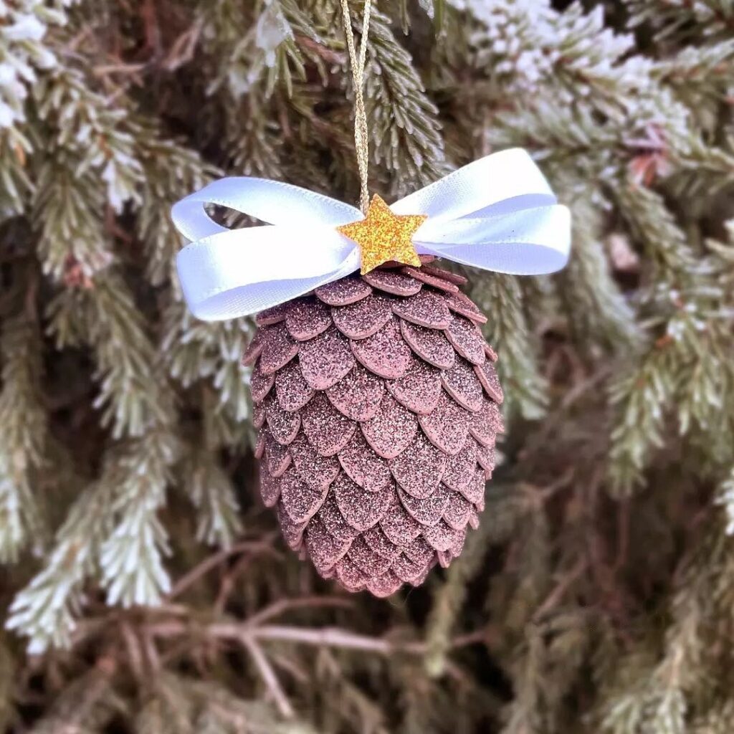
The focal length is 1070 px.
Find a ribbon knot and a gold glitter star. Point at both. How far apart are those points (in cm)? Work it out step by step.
Ribbon knot: pixel (321, 254), depth ≈ 30.3 cm
Gold glitter star: pixel (385, 236), depth ≈ 29.8 cm
Gap in the image plane ≈ 1.9 cm
Depth gap = 30.3 - 29.8 = 0.5 cm
Straight-line distance = √(gap in the image plane² + depth gap²) = √(1.9² + 0.5²) = 2.0 cm
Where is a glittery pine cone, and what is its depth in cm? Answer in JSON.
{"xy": [375, 423], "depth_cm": 29.5}
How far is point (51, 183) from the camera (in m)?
0.371
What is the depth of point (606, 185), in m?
0.418
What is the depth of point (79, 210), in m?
0.369
